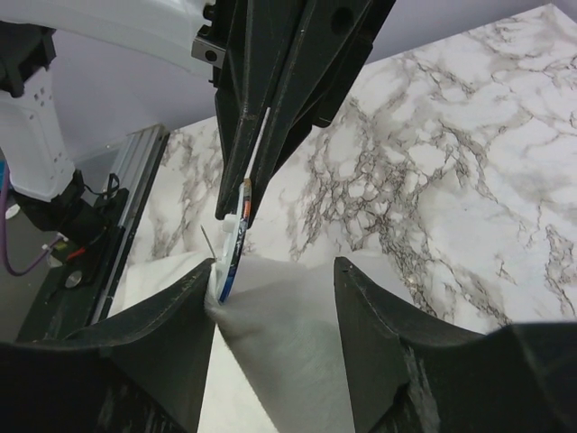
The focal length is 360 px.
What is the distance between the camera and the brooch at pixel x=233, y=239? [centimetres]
10.7 cm.

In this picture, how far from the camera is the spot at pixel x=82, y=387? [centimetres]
5.2 cm.

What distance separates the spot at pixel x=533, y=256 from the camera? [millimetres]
330 mm.

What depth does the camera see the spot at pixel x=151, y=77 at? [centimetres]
68.6 cm.

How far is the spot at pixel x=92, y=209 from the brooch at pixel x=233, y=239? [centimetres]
55.2 cm.

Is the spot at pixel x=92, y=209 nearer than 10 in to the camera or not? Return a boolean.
False

